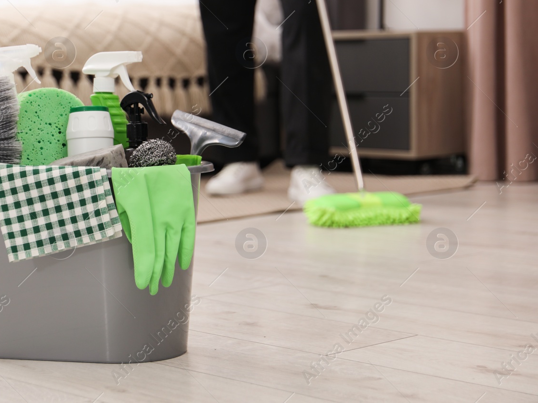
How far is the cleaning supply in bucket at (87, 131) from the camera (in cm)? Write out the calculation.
Edge pixels: (90, 105), (90, 151)
Physical size ≈ 7.9 cm
Size in the image = 151 - 105 = 46 px
Focal length ≈ 1990 px
Depth = focal length * physical size / size in the image = 1990 * 7.9 / 46 = 341.8 cm
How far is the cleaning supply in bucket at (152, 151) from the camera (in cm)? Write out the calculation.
Edge pixels: (129, 161), (176, 157)
Physical size ≈ 8.2 cm
Size in the image = sqrt((176 - 129)^2 + (161 - 157)^2) = 47 px
Depth = focal length * physical size / size in the image = 1990 * 8.2 / 47 = 347.2 cm
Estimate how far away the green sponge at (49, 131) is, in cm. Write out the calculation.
Edge pixels: (48, 87), (48, 164)
Physical size ≈ 13.5 cm
Size in the image = 164 - 87 = 77 px
Depth = focal length * physical size / size in the image = 1990 * 13.5 / 77 = 348.9 cm
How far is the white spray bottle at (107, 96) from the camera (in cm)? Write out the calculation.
Edge pixels: (129, 50), (114, 144)
Physical size ≈ 16.8 cm
Size in the image = sqrt((129 - 114)^2 + (144 - 50)^2) = 95 px
Depth = focal length * physical size / size in the image = 1990 * 16.8 / 95 = 351.9 cm
